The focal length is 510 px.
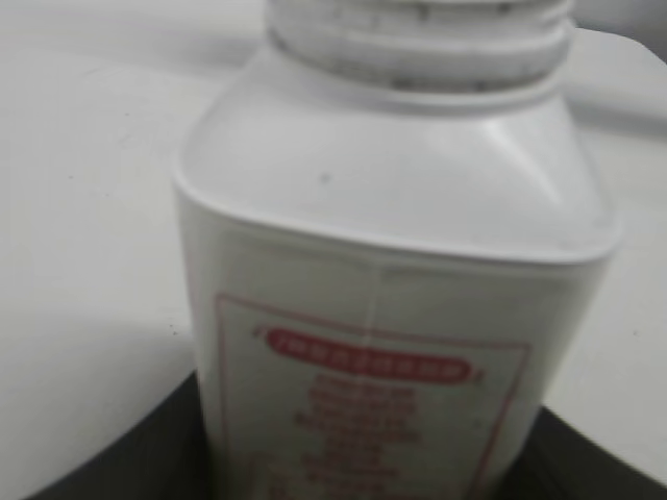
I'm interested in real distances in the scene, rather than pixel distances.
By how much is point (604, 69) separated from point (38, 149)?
379 millimetres

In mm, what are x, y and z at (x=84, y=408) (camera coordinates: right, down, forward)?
(-60, 42, 124)

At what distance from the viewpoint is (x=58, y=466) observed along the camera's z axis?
112mm

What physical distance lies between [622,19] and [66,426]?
580 mm

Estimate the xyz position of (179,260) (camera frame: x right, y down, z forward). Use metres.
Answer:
(-0.051, 0.009, 0.169)

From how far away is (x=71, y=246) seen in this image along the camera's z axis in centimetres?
16.9

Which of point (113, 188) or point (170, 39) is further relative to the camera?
point (170, 39)

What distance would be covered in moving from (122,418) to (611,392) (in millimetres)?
130

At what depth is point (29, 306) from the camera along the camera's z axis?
14.7cm

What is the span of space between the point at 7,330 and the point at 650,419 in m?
0.174

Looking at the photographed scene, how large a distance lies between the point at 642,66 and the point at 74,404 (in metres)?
0.447

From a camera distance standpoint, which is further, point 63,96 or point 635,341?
point 63,96

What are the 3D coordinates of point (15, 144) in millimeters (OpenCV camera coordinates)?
(-132, -37, 214)

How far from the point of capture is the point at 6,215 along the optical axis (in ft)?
0.583

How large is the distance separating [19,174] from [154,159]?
1.94 inches

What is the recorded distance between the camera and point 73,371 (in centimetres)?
13.2

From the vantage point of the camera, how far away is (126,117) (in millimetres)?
244

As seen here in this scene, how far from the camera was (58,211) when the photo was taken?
0.182 metres

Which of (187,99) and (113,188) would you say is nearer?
(113,188)

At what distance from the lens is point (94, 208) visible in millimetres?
186

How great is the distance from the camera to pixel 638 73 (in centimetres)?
38.8

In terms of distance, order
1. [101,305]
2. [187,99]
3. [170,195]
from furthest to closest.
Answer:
[187,99] > [170,195] > [101,305]

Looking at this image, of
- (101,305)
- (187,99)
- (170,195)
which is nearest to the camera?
(101,305)
